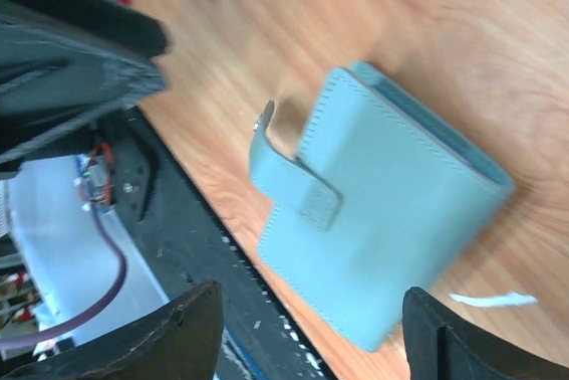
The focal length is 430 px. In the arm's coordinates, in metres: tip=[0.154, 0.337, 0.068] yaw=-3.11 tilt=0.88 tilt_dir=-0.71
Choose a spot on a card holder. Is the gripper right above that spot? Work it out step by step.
Card holder: pixel (387, 191)
Where the gripper would land: (370, 263)
Offset right in the picture ~ 0.008 m
Offset up in the picture ~ 0.031 m
Picture right, in the arm's axes = (cos(yaw), sin(yaw)) = (cos(-3.11), sin(-3.11)) = (-1.000, -0.032)
Picture up, in the arm's axes = (-sin(yaw), cos(yaw)) = (0.032, -1.000)
Move = offset right * picture right + offset up * picture up = 0.008 * (-1.000, -0.032) + 0.031 * (0.032, -1.000) = (-0.007, -0.031) m
New position = tip + move = (0.154, 0.337) + (-0.007, -0.031) = (0.147, 0.306) m
Length of the move = sqrt((-0.007)**2 + (-0.031)**2) = 0.032 m
Lined up (within 0.02 m)? 0.032 >= 0.02, so no
